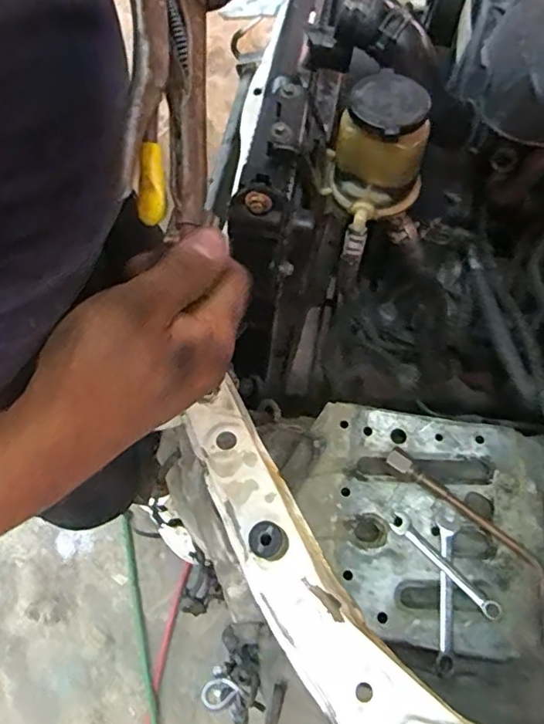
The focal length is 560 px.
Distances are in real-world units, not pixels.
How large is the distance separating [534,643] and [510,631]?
0.021 m

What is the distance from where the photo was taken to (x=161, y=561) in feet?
3.788

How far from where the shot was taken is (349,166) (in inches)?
19.47

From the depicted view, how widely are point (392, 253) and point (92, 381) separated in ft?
1.796

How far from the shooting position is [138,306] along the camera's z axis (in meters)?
0.250

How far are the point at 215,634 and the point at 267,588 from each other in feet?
2.807

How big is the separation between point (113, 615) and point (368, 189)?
972 millimetres

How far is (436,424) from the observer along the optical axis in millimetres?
598

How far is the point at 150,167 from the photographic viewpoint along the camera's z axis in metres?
0.274

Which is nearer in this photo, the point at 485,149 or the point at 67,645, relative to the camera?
the point at 485,149

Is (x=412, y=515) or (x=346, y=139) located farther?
(x=412, y=515)

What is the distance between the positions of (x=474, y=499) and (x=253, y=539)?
31.8 centimetres

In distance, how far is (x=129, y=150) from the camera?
10.24 inches

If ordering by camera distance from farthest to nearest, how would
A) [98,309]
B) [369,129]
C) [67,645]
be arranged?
[67,645] → [369,129] → [98,309]

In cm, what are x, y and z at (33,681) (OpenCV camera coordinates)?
(-44.6, 59.8, 104.5)

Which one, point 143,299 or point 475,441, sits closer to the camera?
point 143,299

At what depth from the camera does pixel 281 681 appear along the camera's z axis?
1.639 feet

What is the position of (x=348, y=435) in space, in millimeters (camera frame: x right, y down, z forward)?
(82, 79, 594)

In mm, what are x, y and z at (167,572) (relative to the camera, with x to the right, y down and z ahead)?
(-215, 432, 1145)

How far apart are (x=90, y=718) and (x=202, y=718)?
205mm

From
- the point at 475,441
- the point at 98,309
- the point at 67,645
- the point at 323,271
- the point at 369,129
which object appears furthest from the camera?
the point at 67,645

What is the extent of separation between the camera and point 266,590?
13.51 inches

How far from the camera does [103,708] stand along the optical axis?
1.032 meters
